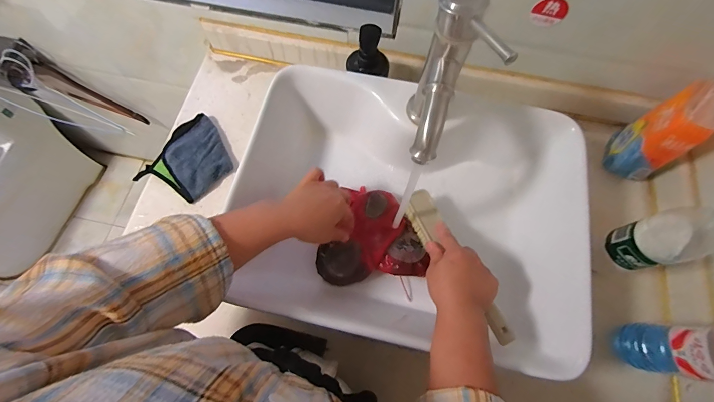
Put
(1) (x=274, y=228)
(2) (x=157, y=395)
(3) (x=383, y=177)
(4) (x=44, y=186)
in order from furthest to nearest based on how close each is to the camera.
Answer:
1. (4) (x=44, y=186)
2. (3) (x=383, y=177)
3. (1) (x=274, y=228)
4. (2) (x=157, y=395)

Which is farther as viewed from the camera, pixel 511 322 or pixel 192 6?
pixel 192 6

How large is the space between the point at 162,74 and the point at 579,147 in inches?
34.07

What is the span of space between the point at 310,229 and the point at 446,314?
0.179 metres

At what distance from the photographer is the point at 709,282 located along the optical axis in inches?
18.47

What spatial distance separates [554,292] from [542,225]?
0.318 feet

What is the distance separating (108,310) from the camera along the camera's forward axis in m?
0.250

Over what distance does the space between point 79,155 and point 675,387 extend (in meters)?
1.531

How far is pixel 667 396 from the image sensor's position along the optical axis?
1.520 feet

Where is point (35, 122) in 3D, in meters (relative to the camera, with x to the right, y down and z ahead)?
(-0.872, -0.212, 0.903)

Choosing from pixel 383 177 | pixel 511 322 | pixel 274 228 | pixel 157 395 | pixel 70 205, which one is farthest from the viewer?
pixel 70 205

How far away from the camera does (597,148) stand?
60.2 cm

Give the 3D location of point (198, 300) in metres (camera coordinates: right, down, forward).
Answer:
(-0.152, 0.096, 0.319)

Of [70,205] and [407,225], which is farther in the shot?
[70,205]

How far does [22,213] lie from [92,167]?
9.29 inches

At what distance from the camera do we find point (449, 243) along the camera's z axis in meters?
0.426

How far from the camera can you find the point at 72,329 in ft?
0.770

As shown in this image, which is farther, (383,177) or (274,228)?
(383,177)

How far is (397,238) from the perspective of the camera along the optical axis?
495 mm

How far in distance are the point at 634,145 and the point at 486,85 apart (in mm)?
245

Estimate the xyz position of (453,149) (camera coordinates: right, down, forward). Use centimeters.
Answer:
(14.9, -7.9, 51.7)

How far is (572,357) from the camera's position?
0.382 m

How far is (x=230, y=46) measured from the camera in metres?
0.627
